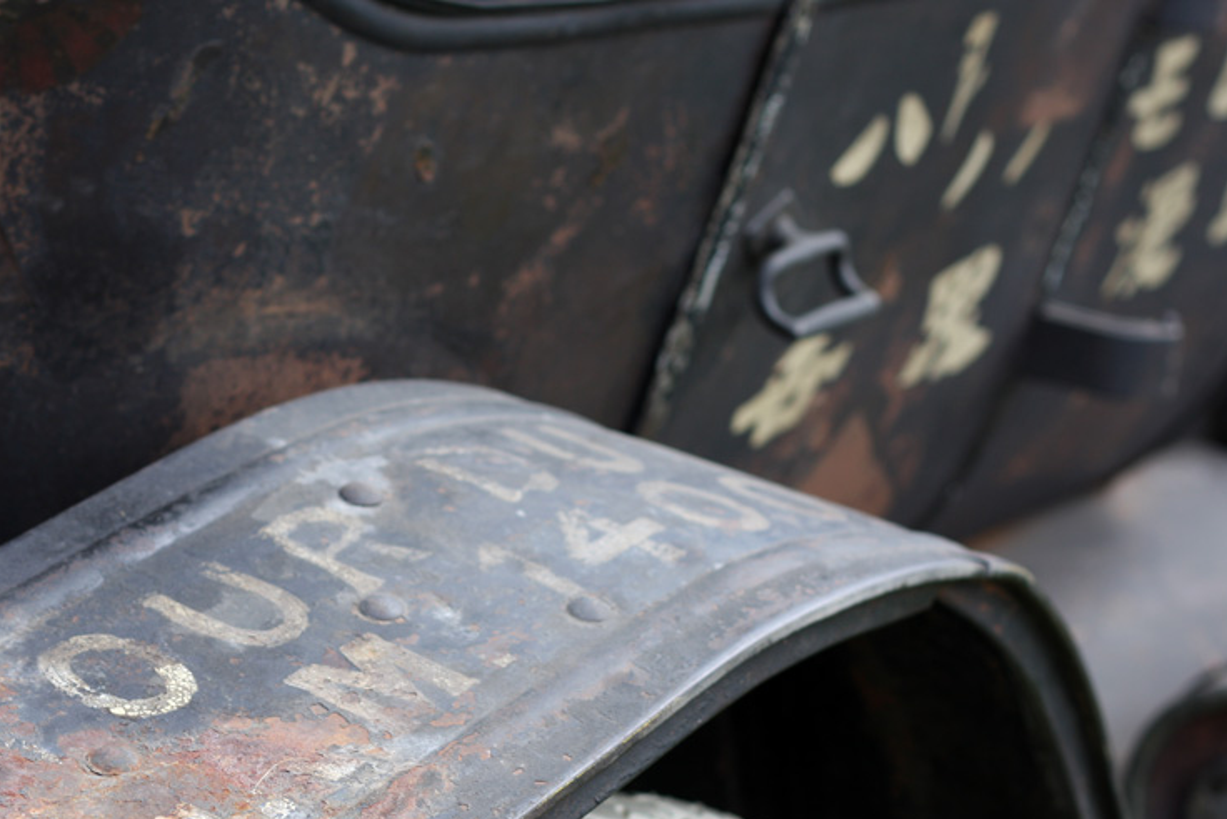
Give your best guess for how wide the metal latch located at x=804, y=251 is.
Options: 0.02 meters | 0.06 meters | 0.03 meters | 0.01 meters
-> 0.06 meters
